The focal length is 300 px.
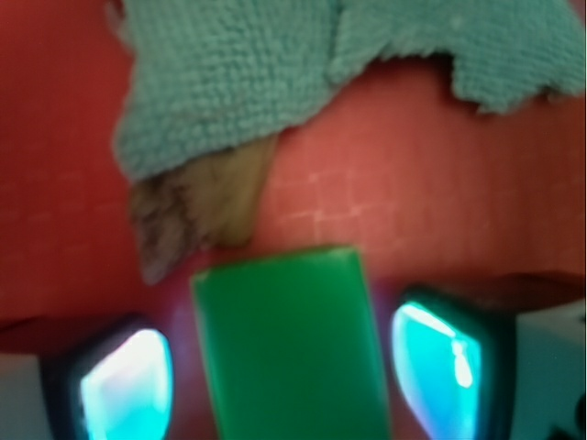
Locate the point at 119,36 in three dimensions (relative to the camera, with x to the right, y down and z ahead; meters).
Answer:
(-0.042, -0.049, 0.075)

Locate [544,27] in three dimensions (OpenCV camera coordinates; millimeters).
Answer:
(69, -51, 67)

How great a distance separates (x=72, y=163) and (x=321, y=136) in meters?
0.064

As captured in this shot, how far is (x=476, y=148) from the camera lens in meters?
0.078

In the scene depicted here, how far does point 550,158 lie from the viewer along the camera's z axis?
7.8cm

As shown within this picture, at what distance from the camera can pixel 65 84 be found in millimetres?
75

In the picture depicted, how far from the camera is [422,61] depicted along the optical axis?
77mm

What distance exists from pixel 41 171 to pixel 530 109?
0.437 ft

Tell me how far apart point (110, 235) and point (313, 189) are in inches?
2.06

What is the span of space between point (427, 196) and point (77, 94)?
0.095 metres

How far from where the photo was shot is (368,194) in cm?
7.7

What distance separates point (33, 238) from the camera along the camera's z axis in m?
0.074

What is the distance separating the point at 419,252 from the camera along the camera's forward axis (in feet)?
0.253

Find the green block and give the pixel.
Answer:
[290, 349]

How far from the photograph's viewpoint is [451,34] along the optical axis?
0.069m
